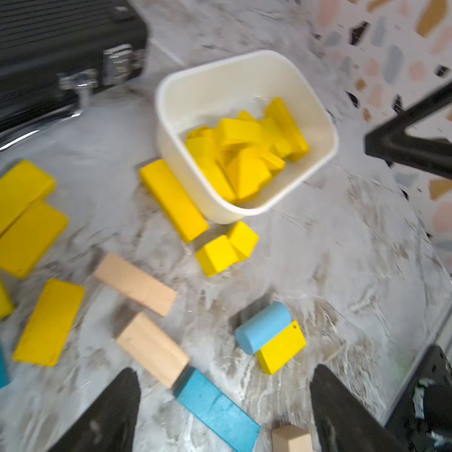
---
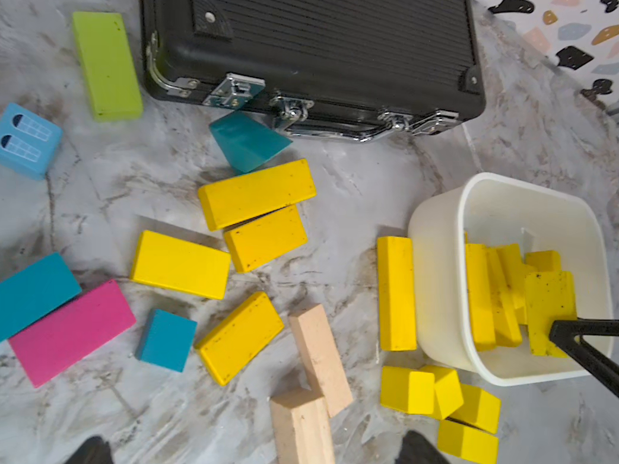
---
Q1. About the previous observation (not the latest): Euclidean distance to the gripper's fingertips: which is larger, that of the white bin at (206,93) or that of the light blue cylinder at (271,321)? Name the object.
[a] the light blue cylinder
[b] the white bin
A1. [b] the white bin

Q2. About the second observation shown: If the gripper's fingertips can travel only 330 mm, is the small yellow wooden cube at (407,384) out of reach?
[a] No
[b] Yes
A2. [a] No

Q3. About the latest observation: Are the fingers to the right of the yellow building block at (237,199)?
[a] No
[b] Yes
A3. [b] Yes

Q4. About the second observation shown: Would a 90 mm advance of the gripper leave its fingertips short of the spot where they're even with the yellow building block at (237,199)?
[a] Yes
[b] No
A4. [a] Yes

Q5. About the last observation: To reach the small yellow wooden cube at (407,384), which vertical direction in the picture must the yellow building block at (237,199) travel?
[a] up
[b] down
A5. [b] down

